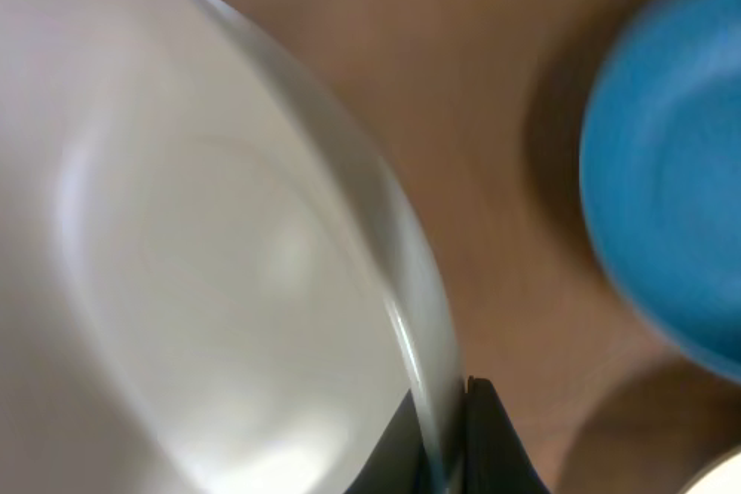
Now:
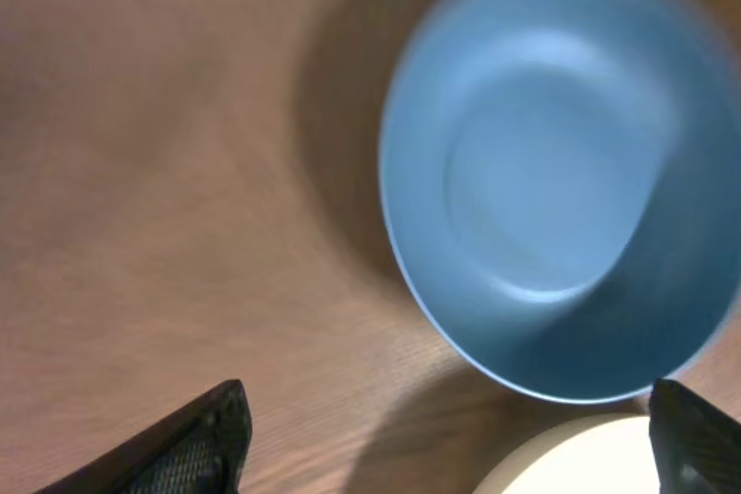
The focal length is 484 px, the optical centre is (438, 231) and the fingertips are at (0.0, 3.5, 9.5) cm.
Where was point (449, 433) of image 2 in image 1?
[667, 422]
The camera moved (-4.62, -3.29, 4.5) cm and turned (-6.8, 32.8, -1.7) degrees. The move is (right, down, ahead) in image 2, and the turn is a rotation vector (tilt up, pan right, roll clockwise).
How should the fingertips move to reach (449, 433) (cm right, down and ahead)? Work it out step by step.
Same point in image 1: (667, 422)
Lens distortion: small
Corrected for the turn = (667, 422) rotated by (6.8, -32.8, 1.7) degrees = (367, 346)
Disparity in y = 346 - 433 = -87 px
Pixels from centre = 346 - 231 = 115 px
Depth = (focal length × move down - pixels from centre × move ahead) / disparity = (484 × (-3.29) - 115 × 4.5) / (-87) = (-1592.36 - 517.5) / (-87) = -2109.86 / (-87) = 24.3 cm
Right of the camera ≈ 0.6 cm
Down from the camera ≈ 10.3 cm
Offset = (right, down, depth) - fingertips = (0.6, 10.3, 24.3) - (0.0, 3.5, 9.5) = (0.6, 6.8, 14.8) cm
Would closing now pinch that exact spot? no
